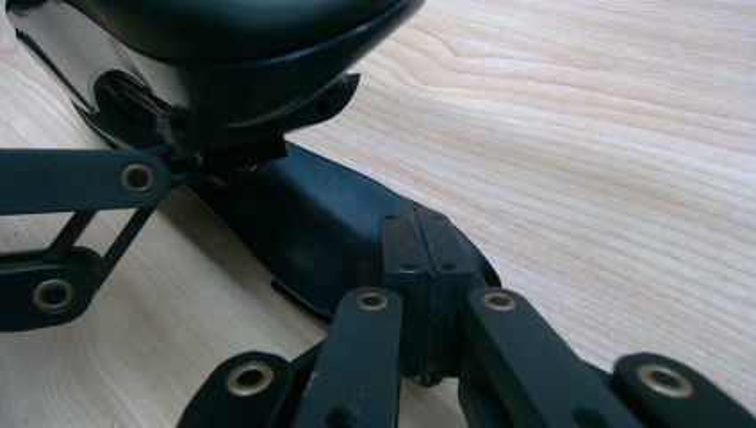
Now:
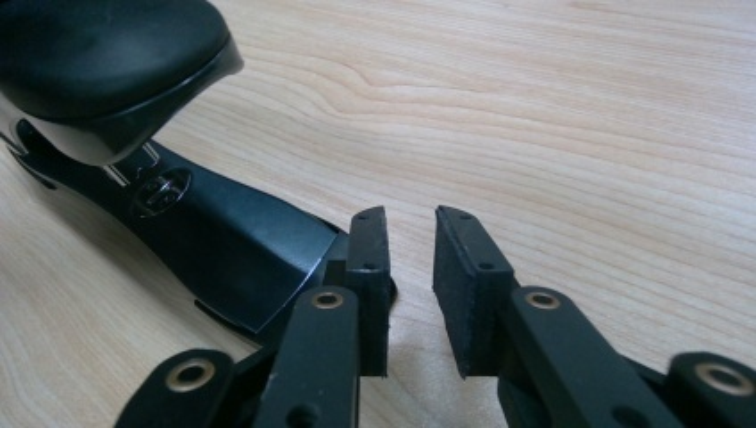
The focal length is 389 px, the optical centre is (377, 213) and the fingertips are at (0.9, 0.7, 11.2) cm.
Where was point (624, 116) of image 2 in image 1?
out of view
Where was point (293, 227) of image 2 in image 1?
[379, 208]
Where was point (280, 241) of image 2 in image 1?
[365, 222]
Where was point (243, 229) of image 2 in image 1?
[324, 206]
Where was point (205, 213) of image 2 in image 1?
[283, 186]
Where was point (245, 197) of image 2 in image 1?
[327, 172]
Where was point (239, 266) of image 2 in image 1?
[321, 248]
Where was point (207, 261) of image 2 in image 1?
[287, 240]
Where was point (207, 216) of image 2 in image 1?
[285, 190]
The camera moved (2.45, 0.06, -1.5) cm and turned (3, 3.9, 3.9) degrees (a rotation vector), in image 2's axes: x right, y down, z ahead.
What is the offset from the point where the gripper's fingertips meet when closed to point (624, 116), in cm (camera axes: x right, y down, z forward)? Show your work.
In image 1: out of view, so can't triangulate
Depth ≈ 16.6 cm
Right of the camera ≈ 10.7 cm
Down from the camera ≈ -4.2 cm
Offset = (right, down, depth) - fingertips = (10.7, -4.2, 16.6) - (0.9, 0.7, 11.2) = (9.8, -4.9, 5.4) cm
Would closing now pinch that exact spot? no
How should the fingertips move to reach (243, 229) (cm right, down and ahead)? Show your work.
In image 1: (324, 206)
Lens distortion: small
With the camera's turn undone = (324, 206) rotated by (-3, -3.9, -3.9) degrees = (297, 231)
Disparity in x = 297 - 243 = 54 px
Pixels from centre = 297 - 377 = -80 px
Depth = (focal length * move right - pixels from centre * move ahead) / disparity = (389 * 2.45 - (-80) * (-1.5)) / 54 = (953.05 - 120) / 54 = 833.05 / 54 = 15.4 cm
Right of the camera = (x - centre x) * depth / focal length = (243 - 377) * 15.4 / 389 = -5.3 cm
Down from the camera = (y - centre y) * depth / focal length = (229 - 213) * 15.4 / 389 = 0.6 cm
Offset = (right, down, depth) - fingertips = (-5.3, 0.6, 15.4) - (0.9, 0.7, 11.2) = (-6.2, -0.1, 4.2) cm
Would closing now pinch that exact spot? no
